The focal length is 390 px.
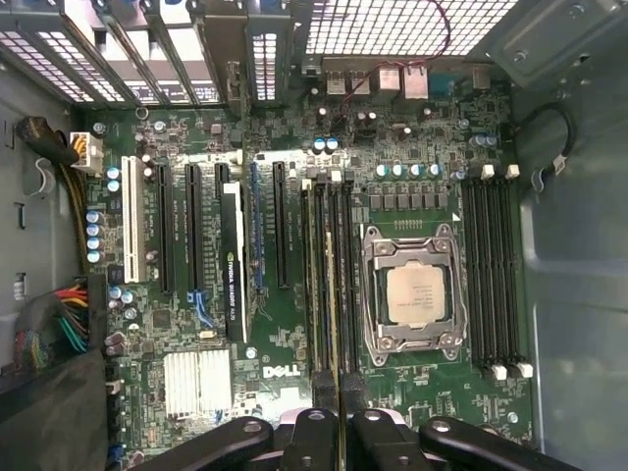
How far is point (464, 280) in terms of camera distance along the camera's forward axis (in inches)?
11.69

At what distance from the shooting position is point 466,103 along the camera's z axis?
0.304 m

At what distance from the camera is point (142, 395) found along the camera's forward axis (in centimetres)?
27.0

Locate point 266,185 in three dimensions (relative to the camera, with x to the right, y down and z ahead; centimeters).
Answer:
(-3.3, -4.0, 28.4)

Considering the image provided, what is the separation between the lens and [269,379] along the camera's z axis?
27.9cm

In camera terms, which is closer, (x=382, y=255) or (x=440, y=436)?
(x=440, y=436)

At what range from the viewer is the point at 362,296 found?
0.287 metres

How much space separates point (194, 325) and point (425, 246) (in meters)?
0.177

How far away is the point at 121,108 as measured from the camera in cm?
27.5

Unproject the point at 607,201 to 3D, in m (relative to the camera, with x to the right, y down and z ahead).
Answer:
(0.176, -0.024, 0.228)

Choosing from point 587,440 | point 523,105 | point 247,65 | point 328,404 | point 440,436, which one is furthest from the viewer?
point 523,105

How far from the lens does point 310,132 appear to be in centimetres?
29.0

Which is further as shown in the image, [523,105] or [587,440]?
[523,105]

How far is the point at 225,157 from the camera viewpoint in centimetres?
28.3

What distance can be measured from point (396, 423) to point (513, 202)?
0.806 feet

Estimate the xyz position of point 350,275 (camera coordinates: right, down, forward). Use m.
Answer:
(0.028, 0.025, 0.285)

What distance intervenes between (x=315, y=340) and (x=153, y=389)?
0.118 meters

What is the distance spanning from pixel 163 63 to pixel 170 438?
0.245 m

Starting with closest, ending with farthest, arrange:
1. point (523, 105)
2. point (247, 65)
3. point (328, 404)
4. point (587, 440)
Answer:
point (328, 404) < point (247, 65) < point (587, 440) < point (523, 105)

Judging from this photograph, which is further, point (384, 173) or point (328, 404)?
point (384, 173)

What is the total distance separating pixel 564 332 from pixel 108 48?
0.330 metres

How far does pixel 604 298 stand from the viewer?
9.10 inches

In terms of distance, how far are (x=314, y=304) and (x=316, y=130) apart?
0.129m
